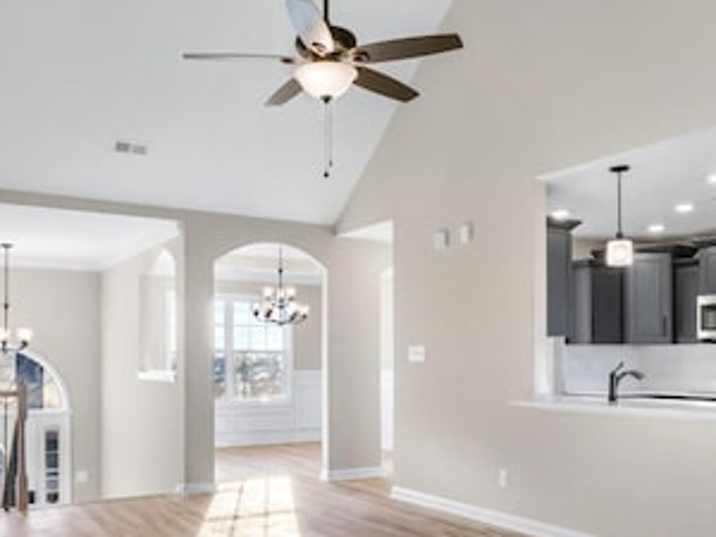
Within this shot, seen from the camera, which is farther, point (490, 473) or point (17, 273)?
point (17, 273)

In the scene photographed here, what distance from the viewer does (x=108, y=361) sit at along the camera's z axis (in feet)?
34.7

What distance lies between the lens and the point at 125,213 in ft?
22.7

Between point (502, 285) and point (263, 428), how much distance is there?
6.68 metres

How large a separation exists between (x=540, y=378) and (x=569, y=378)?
402 centimetres

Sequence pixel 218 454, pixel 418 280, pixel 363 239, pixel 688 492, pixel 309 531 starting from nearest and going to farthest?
pixel 688 492, pixel 309 531, pixel 418 280, pixel 363 239, pixel 218 454

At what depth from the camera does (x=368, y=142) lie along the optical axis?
7006 millimetres

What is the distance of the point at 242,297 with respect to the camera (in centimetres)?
1158

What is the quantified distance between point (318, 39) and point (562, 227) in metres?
3.37

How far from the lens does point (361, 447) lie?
7.87 meters

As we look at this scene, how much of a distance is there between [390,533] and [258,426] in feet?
20.7

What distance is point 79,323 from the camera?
1081cm

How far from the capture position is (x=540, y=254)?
5.41 metres

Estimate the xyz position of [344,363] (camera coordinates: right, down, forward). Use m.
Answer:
(-0.15, 1.07, 7.87)

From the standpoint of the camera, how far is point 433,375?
622cm

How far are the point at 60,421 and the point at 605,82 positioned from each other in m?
9.02

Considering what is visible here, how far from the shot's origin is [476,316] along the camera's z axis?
5.84 meters

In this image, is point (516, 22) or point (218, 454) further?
point (218, 454)

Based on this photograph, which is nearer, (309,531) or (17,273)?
(309,531)

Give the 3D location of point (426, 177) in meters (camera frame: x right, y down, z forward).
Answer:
(0.59, -0.77, 6.49)

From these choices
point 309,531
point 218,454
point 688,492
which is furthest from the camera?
point 218,454

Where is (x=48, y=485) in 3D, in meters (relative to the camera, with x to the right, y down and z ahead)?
(-4.69, 3.31, 10.60)

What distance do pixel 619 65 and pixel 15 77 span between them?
4138mm
